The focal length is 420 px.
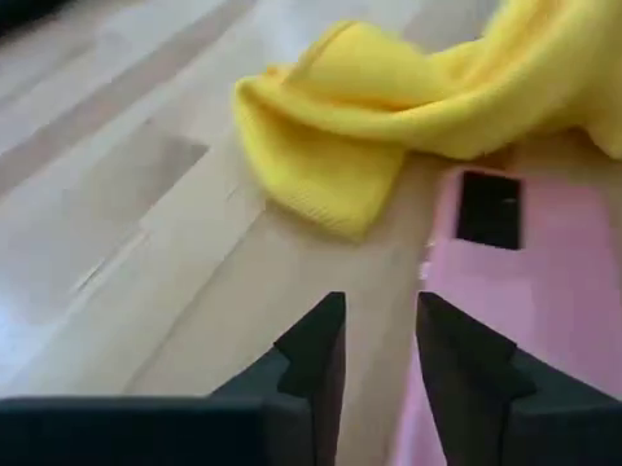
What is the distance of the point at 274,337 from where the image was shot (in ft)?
0.49

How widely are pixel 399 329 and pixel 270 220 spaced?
0.07 meters

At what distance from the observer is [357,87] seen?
0.17 metres

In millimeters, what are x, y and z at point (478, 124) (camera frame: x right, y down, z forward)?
(69, -44, 167)

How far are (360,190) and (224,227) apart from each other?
2.33 inches

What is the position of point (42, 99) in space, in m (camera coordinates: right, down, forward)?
(-0.149, -0.074, 0.244)

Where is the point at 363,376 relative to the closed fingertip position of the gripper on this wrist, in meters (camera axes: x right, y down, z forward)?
(-0.001, 0.028, 0.030)

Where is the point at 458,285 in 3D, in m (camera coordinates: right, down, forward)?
(0.054, 0.019, 0.150)

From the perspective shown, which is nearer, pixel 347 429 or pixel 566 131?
pixel 347 429

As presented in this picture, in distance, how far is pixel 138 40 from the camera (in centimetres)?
28.1

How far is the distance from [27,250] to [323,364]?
0.16 metres

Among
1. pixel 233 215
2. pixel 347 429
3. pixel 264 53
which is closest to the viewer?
pixel 347 429

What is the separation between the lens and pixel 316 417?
61 mm

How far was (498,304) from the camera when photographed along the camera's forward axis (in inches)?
5.69

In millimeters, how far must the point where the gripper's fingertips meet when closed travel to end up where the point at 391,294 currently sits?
50

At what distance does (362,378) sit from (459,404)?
67mm

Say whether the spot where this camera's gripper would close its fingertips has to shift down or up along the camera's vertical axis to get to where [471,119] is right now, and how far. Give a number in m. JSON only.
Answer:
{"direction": "up", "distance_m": 0.066}

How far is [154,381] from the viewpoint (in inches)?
5.58

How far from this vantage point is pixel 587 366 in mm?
131

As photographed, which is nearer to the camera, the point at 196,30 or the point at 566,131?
the point at 566,131

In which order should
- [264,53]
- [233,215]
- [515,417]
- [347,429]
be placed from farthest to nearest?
[264,53] → [233,215] → [347,429] → [515,417]

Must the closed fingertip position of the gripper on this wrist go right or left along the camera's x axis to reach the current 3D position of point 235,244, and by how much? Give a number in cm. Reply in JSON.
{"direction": "left", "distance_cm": 4.9}

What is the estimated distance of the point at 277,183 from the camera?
0.577 feet

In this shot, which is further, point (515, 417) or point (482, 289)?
point (482, 289)

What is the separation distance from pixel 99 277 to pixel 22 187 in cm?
7.1

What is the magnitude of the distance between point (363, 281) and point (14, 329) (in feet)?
0.41

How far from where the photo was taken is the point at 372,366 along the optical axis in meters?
0.14
